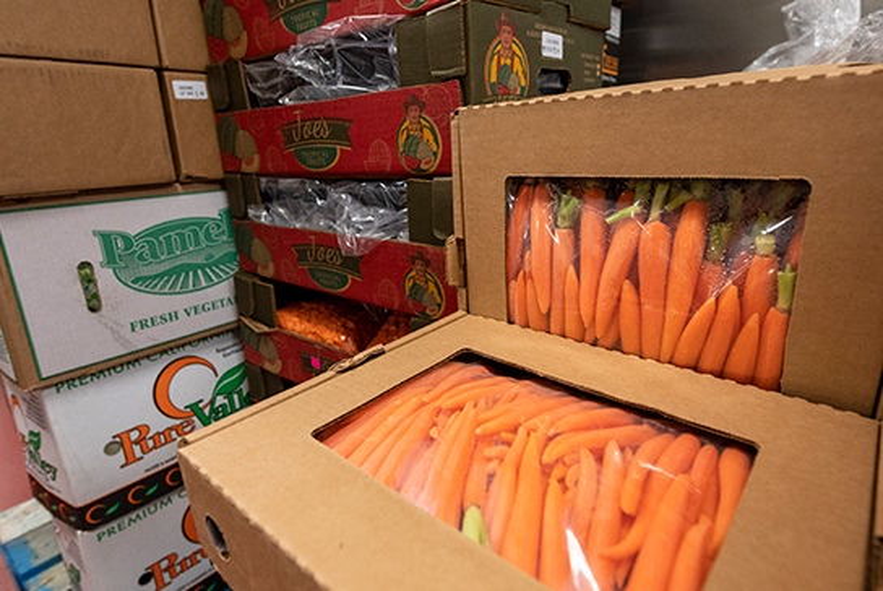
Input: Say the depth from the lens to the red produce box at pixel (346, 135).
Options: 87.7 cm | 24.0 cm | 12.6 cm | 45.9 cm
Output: 87.7 cm
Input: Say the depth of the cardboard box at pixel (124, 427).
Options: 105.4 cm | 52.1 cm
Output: 105.4 cm
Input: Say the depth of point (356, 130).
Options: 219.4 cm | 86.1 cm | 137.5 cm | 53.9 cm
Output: 86.1 cm
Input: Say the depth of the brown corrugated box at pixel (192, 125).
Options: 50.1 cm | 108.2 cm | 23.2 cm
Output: 108.2 cm
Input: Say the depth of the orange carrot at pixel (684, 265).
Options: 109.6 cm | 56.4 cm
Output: 56.4 cm
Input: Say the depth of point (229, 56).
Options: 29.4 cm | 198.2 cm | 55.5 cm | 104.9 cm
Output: 104.9 cm
